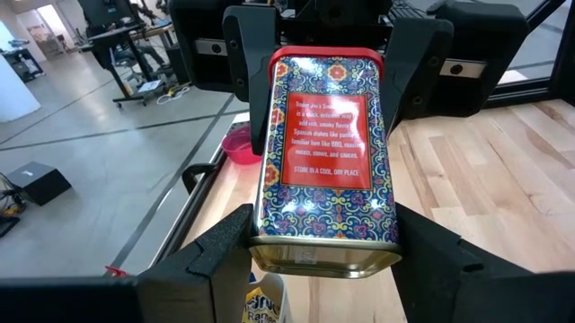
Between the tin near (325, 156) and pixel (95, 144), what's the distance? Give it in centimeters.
Estimated: 385.7 centimeters.
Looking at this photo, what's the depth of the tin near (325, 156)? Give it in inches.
3.7 inches, roughly.
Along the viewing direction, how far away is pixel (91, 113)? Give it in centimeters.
426.6 centimeters.
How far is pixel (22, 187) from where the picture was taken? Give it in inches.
Somewhere near 92.4 inches.
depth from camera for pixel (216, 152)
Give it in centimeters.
It's about 70.7 centimeters away.
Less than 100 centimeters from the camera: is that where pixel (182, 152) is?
nope
